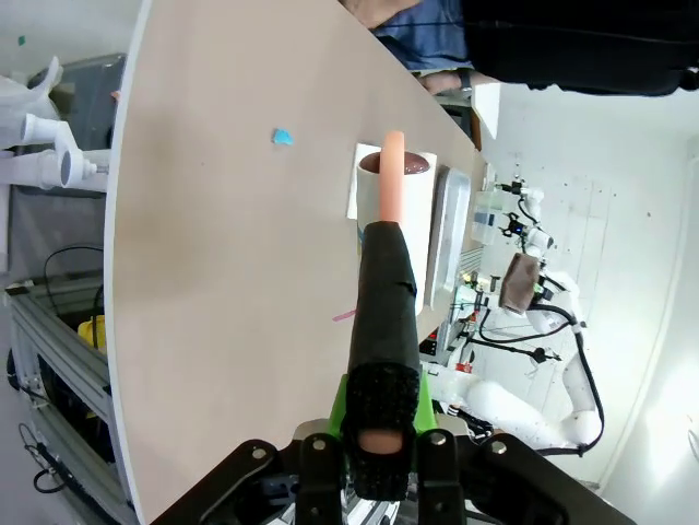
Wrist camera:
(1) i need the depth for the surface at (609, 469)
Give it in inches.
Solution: It's about 127.7 in away.
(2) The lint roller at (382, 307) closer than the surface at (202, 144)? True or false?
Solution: True.
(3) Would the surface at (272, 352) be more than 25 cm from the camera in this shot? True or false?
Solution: True.
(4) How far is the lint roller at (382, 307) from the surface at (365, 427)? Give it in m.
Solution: They're about 0.039 m apart.
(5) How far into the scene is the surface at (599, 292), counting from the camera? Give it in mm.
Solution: Somewhere near 3329 mm.
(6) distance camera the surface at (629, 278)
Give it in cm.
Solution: Approximately 316.5 cm.
